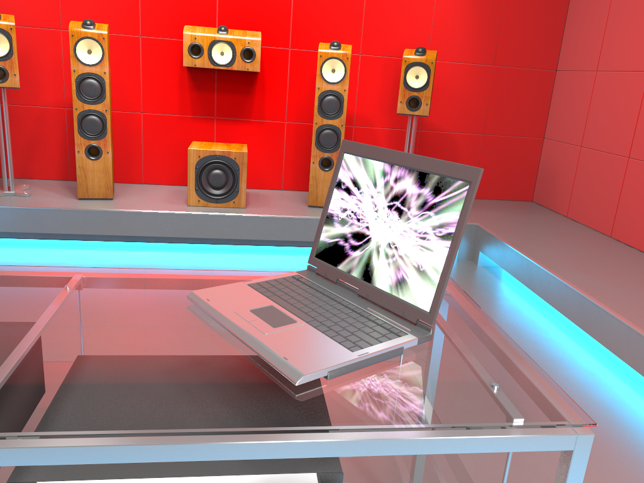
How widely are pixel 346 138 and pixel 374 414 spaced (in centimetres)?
354

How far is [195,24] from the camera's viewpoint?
374 cm

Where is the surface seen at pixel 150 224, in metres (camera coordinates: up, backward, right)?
(0.10, -3.30, -1.01)

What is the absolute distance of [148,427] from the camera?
2.12 ft

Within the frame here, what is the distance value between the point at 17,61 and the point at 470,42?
9.71 feet

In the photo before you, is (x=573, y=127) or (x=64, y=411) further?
(x=573, y=127)

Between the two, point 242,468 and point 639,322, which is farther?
point 639,322

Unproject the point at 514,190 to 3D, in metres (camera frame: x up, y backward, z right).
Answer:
(0.40, -4.40, 1.52)

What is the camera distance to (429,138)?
4185 millimetres

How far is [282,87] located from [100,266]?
5.81ft

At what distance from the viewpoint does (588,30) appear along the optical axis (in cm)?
380

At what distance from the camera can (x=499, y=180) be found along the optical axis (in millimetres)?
4363

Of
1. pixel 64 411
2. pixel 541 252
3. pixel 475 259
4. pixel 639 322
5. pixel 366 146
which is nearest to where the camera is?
pixel 64 411

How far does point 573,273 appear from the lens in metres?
2.74

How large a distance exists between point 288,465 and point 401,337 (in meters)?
0.26

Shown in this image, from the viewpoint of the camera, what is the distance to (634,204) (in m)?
3.30

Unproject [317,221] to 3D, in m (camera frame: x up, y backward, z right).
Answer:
(0.12, -3.44, -0.03)

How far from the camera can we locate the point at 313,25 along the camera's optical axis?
3.84 m

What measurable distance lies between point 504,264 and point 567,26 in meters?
2.02

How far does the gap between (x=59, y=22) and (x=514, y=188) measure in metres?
3.47

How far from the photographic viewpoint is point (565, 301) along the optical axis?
8.55ft

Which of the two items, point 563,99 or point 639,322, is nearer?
point 639,322

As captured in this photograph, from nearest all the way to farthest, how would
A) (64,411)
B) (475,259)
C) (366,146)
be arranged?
1. (64,411)
2. (366,146)
3. (475,259)
